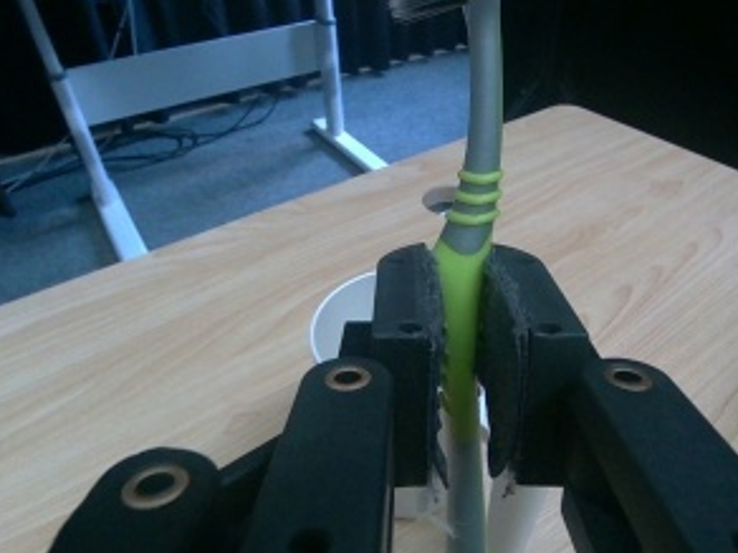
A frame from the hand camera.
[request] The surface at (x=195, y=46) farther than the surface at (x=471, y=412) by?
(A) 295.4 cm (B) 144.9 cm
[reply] B
